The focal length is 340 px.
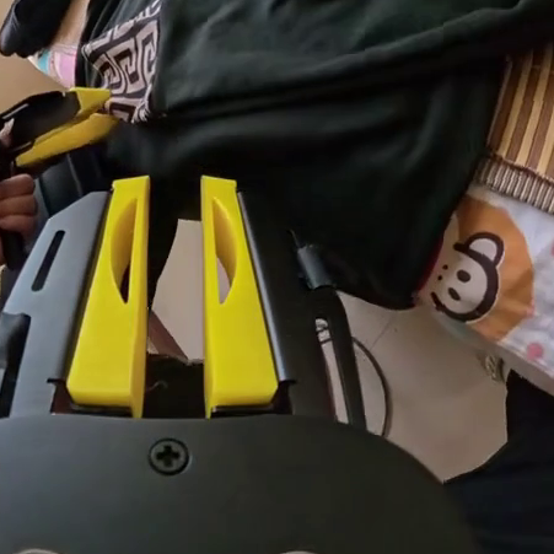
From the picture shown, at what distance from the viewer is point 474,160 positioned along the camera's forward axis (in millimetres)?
123

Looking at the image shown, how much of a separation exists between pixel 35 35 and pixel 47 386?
756 millimetres

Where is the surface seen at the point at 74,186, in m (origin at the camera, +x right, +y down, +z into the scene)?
(-0.250, -0.107, 0.366)

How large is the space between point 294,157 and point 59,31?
65.0cm

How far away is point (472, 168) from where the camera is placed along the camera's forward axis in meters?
0.125

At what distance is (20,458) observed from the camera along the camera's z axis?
0.042m

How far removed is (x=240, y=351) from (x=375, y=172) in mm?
107

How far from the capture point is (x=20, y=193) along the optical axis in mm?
207

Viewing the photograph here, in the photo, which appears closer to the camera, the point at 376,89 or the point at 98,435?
the point at 98,435

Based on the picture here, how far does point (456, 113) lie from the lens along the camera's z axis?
120 millimetres

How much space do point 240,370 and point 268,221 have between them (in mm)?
46

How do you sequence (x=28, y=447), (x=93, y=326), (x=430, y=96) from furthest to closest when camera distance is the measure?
(x=430, y=96)
(x=93, y=326)
(x=28, y=447)

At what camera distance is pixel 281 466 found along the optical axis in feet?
0.176

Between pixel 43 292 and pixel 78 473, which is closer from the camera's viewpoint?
pixel 78 473

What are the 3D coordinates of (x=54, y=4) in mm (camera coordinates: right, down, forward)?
(-406, -521, 422)

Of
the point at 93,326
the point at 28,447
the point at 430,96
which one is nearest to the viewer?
the point at 28,447

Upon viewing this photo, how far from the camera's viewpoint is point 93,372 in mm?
61

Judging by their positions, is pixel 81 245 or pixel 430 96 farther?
pixel 430 96

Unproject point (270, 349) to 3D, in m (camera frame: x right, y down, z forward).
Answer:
(-0.001, 0.015, 0.075)

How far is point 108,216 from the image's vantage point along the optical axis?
0.087m

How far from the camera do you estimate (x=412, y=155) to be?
0.439 ft

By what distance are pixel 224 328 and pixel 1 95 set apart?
1.629 meters
